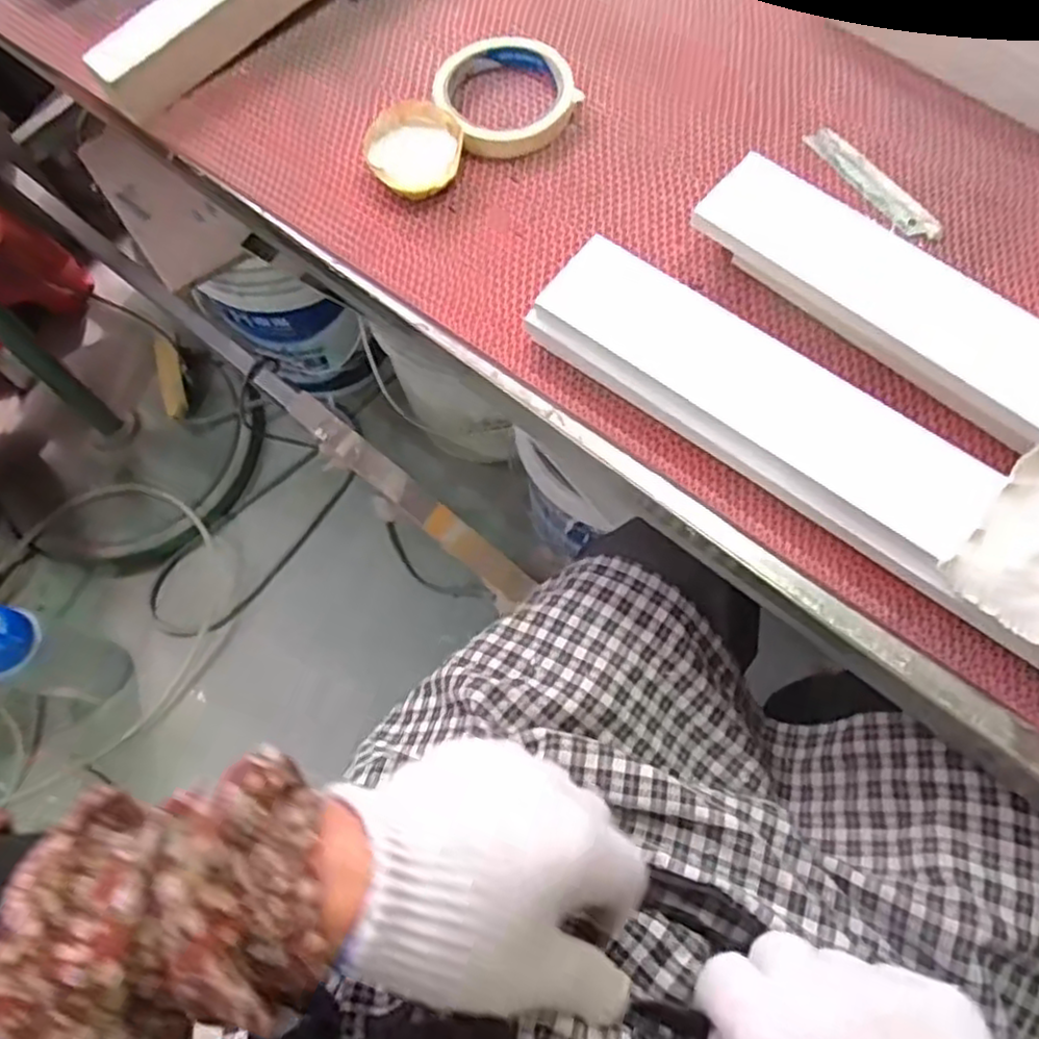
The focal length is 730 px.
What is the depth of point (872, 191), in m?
0.48
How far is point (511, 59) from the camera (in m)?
0.49
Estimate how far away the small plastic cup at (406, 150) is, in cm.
48.8
